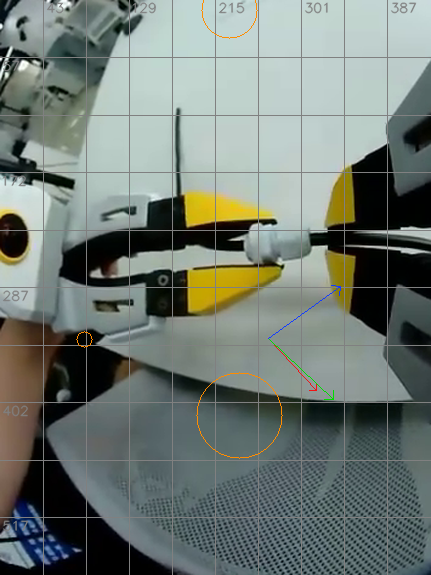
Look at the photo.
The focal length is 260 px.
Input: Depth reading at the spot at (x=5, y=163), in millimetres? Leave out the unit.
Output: 457
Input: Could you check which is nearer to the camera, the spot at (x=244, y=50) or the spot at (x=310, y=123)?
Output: spot at (x=310, y=123)
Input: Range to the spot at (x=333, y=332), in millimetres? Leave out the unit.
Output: 198
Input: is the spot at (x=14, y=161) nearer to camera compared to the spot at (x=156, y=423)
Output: No.
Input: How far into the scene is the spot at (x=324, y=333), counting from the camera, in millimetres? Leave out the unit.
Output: 202
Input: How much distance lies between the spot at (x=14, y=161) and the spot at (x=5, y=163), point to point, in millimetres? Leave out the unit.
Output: 29
